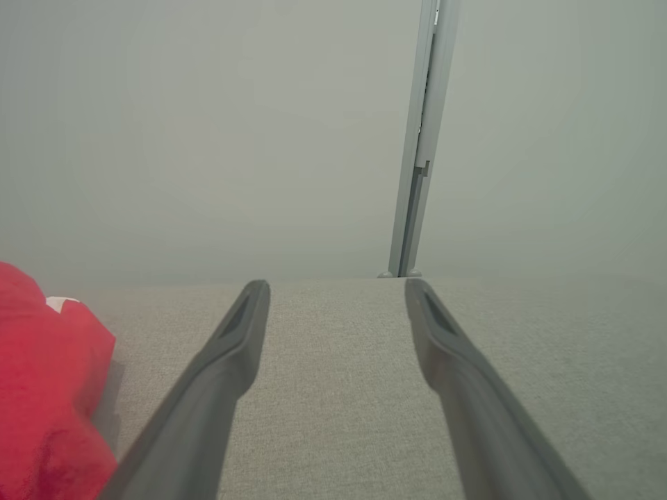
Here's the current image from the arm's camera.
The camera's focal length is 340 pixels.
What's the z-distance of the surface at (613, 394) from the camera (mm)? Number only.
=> 291
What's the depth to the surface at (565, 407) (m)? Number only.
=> 0.269
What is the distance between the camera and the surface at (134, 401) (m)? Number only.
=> 0.250
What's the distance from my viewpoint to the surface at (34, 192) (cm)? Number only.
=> 59.8
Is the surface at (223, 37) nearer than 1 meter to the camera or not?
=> yes
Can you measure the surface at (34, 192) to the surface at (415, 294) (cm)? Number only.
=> 75.2
